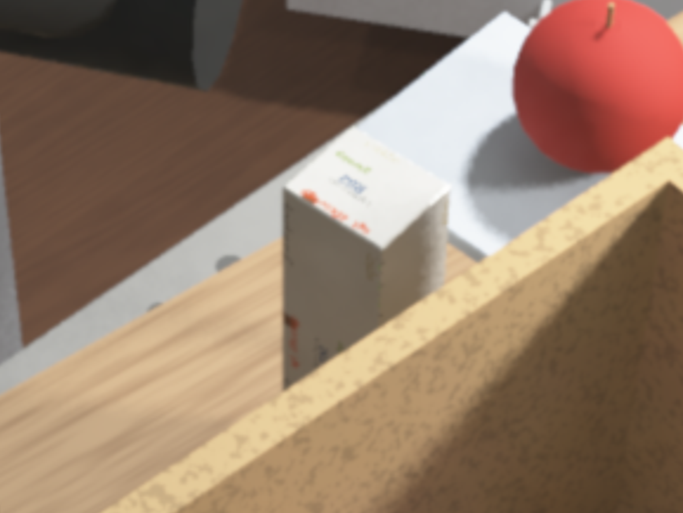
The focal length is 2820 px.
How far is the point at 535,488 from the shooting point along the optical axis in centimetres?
101.5

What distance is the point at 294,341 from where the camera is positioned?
3.430ft

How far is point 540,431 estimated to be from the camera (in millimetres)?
989

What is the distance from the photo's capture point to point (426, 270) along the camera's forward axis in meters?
1.010
